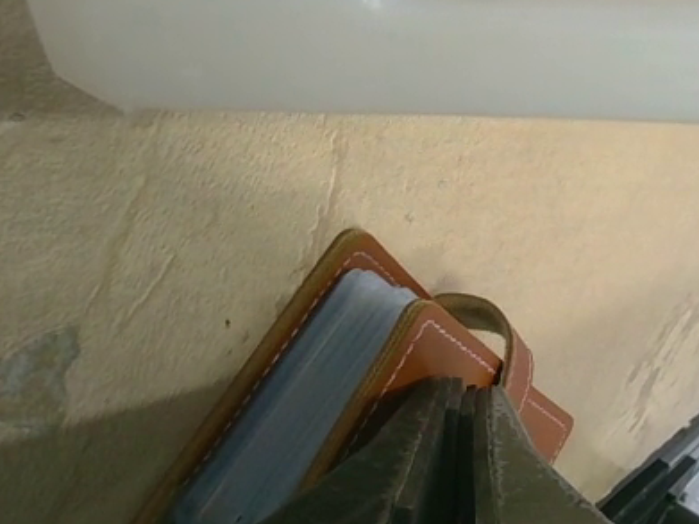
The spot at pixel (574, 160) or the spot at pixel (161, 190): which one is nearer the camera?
the spot at pixel (161, 190)
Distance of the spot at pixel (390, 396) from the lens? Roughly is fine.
6 inches
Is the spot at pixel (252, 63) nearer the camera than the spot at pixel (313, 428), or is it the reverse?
the spot at pixel (252, 63)
